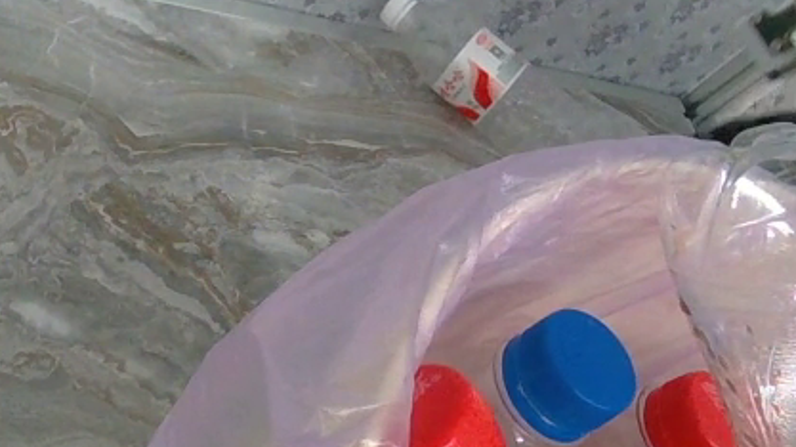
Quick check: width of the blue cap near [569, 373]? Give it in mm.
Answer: 30 millimetres or so.
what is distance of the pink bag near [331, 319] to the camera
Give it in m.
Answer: Estimated at 0.114 metres.
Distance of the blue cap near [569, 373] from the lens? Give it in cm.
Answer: The camera is 17.3 centimetres from the blue cap near [569, 373].
